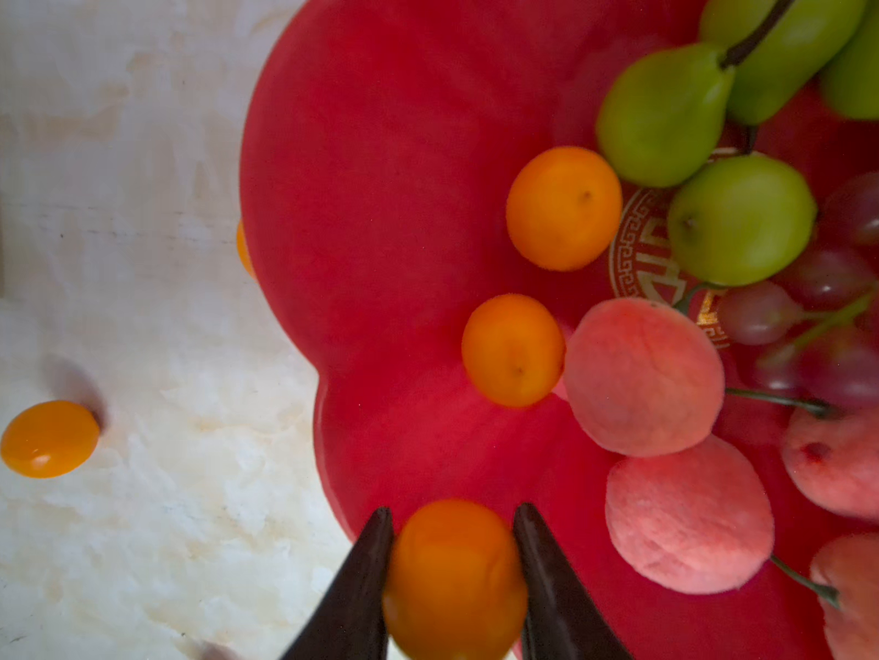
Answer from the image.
the red scalloped fruit bowl depth (from camera): 99 mm.
the orange ball at (565, 193) range from camera: 97 mm.
width of the orange ball at (565, 193) in scene: 31 mm.
estimated 3D distance, the red scalloped fruit bowl at (411, 99) to the orange ball at (565, 193): 47 mm.
